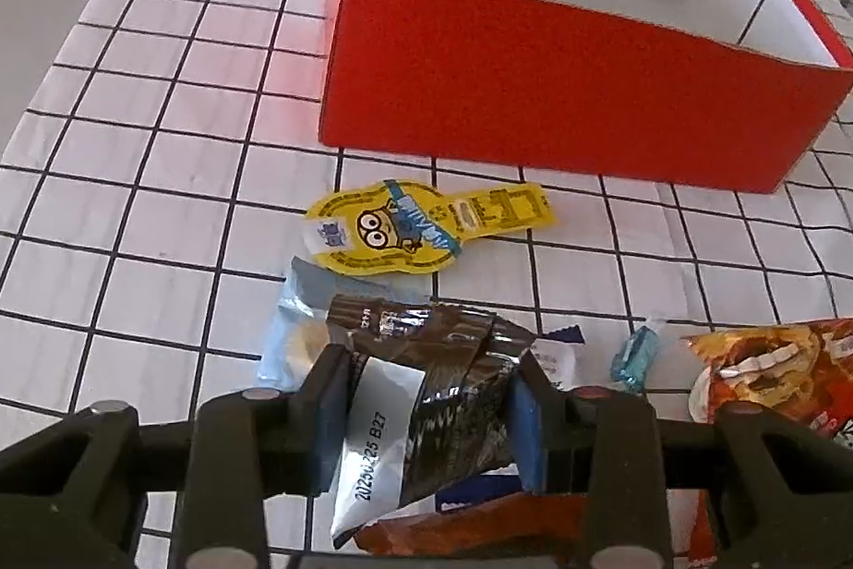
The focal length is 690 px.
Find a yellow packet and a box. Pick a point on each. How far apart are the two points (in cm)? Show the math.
Yellow packet: pixel (394, 224), depth ≈ 30.4 cm
Box: pixel (517, 7), depth ≈ 27.3 cm
Gap in the image plane ≈ 10.3 cm
Depth gap = 30.4 − 27.3 = 3.1 cm
Total distance = √(gap in the image plane² + depth gap²) = √(10.3² + 3.1²) = 10.8 cm
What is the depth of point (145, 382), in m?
0.24
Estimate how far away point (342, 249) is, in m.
0.29
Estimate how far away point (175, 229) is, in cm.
28.8
